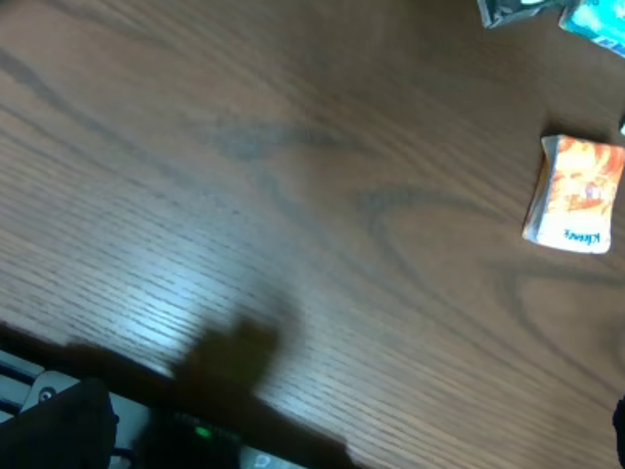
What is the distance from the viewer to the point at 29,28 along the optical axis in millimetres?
327

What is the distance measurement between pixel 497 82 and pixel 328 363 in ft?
0.735

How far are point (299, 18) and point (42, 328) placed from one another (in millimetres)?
255

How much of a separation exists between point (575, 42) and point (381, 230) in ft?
0.626

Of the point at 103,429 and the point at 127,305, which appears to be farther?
the point at 127,305

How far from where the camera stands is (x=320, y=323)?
0.353 metres

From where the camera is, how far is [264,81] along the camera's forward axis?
338 millimetres

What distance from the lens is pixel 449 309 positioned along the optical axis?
1.171ft

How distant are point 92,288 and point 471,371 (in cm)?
25.9

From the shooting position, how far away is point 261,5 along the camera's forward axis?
1.095 feet

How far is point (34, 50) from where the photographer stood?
329mm

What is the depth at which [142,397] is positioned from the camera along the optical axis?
350mm

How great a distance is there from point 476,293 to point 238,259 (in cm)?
16.5

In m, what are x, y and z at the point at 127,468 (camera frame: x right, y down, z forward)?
(-0.109, 0.139, 0.321)

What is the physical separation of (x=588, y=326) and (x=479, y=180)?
0.137m

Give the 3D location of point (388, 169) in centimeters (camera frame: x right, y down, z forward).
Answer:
(5.1, -4.4, 34.7)

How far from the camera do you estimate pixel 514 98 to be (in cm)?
34.8

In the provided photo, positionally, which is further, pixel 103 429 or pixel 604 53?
pixel 604 53

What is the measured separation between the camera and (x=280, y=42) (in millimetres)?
336

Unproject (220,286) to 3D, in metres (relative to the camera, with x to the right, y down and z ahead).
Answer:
(-0.059, 0.034, 0.347)

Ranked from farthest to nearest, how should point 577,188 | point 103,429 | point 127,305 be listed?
point 127,305 → point 577,188 → point 103,429

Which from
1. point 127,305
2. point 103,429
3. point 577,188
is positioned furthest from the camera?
point 127,305
